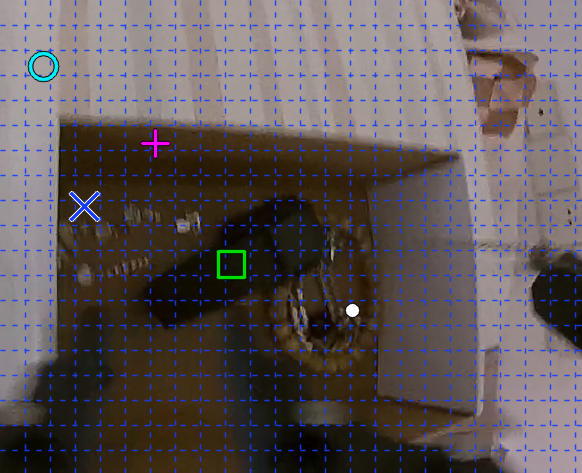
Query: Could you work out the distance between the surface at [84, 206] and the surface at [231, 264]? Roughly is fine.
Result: Just about 3 in.
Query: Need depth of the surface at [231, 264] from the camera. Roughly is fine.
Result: 7 in.
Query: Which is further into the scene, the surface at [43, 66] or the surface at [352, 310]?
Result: Farther: the surface at [352, 310]
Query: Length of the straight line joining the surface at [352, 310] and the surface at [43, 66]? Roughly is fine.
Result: roughly 8 in
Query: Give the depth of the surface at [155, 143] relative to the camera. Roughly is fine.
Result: Looks like 6 in.
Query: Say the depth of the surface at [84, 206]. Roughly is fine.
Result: 7 in from the camera.
